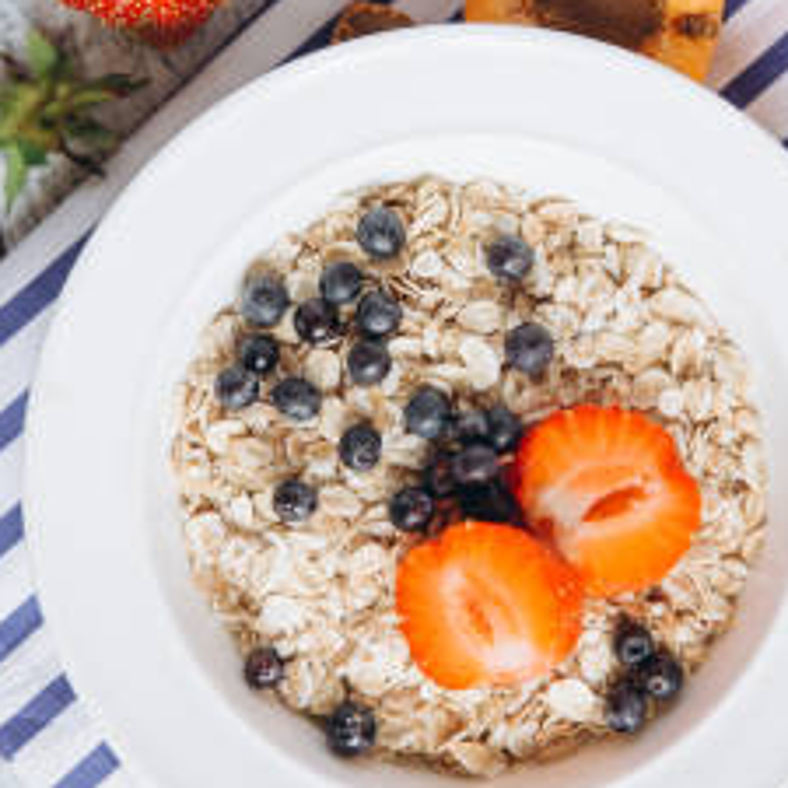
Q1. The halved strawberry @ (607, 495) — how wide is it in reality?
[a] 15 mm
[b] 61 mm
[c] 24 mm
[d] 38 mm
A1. [d] 38 mm

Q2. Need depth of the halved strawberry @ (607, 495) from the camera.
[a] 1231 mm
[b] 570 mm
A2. [b] 570 mm

